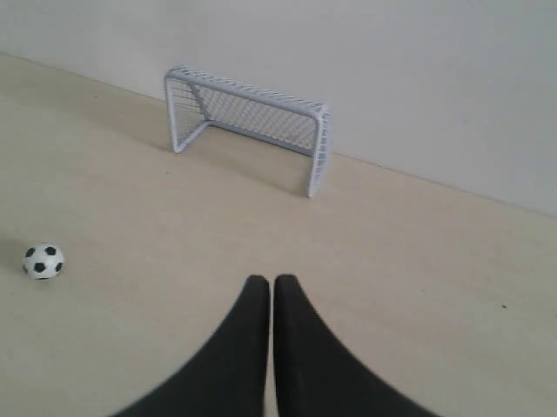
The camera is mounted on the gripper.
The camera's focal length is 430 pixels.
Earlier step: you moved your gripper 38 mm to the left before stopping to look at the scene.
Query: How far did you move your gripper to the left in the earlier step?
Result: 38 mm
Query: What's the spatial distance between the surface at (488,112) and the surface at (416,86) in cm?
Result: about 8.6 cm
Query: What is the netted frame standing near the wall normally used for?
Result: It is a goal that players try to get a ball into to score.
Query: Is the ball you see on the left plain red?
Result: No, it's black and white.
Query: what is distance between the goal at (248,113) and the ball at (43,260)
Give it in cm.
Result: about 32.0 cm
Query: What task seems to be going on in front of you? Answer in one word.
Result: Soccer
